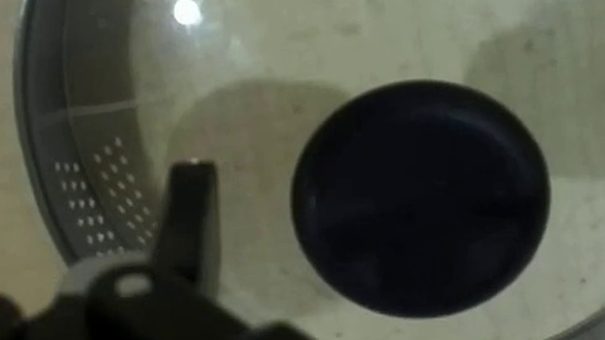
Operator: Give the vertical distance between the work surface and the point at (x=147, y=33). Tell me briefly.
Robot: Relative to the work surface, the height of the point at (x=147, y=33) is 0.0 centimeters.
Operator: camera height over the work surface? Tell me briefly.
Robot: The camera is 25.7 centimeters above the work surface.
